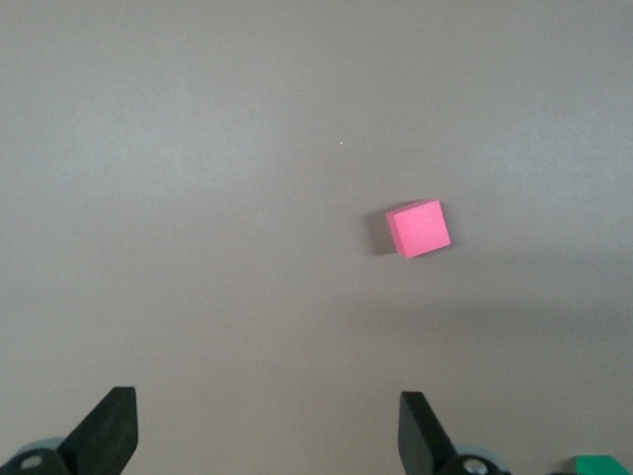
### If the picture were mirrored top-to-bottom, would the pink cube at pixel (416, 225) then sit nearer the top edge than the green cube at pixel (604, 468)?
No

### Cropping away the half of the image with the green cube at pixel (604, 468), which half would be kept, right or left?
Left

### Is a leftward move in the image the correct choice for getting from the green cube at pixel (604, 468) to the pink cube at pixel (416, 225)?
Yes

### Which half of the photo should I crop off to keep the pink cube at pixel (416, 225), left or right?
Left

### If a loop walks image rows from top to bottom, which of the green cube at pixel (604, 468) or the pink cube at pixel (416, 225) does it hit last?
The green cube

